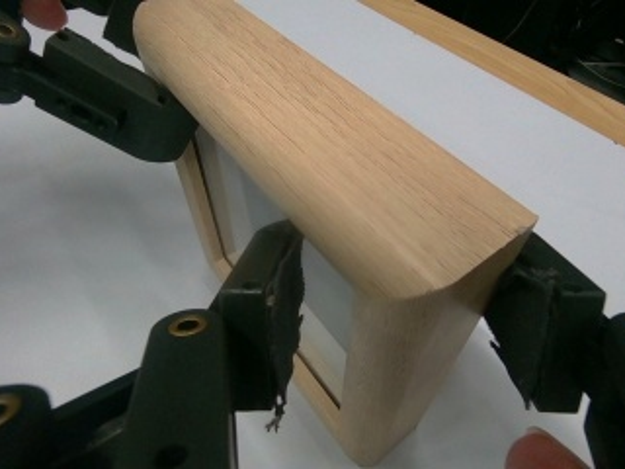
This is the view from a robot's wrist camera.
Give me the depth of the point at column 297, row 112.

about 8.6 centimeters

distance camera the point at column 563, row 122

about 29.4 centimeters

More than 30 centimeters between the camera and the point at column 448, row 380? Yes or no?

no

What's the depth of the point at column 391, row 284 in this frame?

about 6.1 centimeters

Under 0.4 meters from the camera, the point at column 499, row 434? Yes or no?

yes

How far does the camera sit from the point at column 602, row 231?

about 22.6 centimeters

